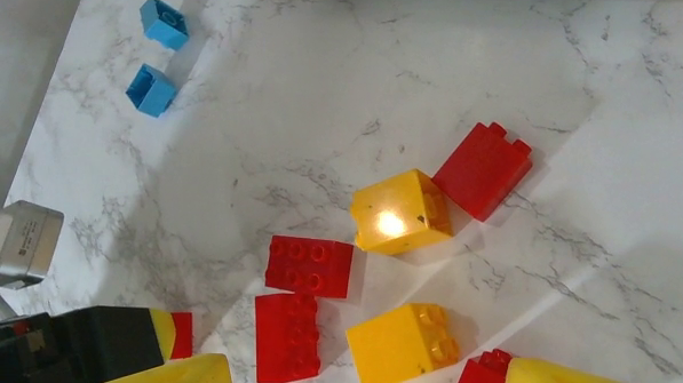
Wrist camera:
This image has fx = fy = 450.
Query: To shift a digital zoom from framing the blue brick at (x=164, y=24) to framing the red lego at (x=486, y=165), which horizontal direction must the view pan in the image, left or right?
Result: right
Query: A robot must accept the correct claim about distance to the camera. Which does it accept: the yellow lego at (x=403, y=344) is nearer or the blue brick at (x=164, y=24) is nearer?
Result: the yellow lego is nearer
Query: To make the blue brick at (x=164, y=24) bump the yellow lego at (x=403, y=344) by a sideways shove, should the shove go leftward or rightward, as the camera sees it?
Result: rightward
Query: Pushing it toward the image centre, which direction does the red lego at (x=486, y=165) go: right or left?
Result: left
